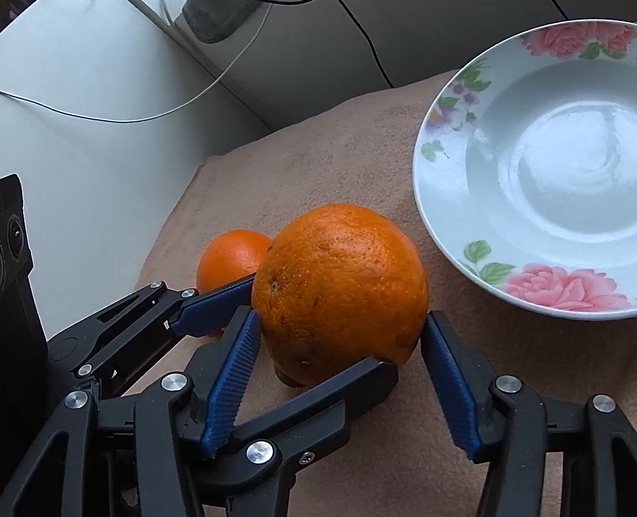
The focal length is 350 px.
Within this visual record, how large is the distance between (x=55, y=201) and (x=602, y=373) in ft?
1.660

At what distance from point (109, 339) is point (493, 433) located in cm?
15.6

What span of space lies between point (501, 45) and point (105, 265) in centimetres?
47.1

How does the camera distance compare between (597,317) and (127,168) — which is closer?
(597,317)

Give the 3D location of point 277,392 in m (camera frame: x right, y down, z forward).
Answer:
(-0.025, 0.081, 0.198)

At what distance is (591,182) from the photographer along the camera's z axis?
125 millimetres

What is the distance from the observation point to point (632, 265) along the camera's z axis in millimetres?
89

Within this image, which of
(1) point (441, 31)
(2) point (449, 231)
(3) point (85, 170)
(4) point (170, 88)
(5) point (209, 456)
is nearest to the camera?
(5) point (209, 456)

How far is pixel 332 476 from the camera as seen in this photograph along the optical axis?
147mm

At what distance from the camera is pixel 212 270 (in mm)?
205

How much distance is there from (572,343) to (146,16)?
63.9cm

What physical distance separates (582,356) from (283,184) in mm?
270

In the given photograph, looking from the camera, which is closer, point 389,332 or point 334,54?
point 389,332

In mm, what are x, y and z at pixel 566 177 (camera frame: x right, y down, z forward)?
(121, -37, 136)

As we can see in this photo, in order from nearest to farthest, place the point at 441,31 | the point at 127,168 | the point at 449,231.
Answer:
the point at 449,231 < the point at 441,31 < the point at 127,168

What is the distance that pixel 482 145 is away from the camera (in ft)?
0.547

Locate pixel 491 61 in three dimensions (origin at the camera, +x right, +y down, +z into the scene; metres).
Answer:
(0.104, -0.118, 0.167)

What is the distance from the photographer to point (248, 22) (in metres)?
0.392

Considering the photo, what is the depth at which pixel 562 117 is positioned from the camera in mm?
146

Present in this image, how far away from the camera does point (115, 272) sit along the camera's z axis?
40.0 centimetres

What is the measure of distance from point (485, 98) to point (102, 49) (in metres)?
0.498

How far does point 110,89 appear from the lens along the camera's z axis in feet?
1.253

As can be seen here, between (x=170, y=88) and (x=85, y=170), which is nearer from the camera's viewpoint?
(x=85, y=170)
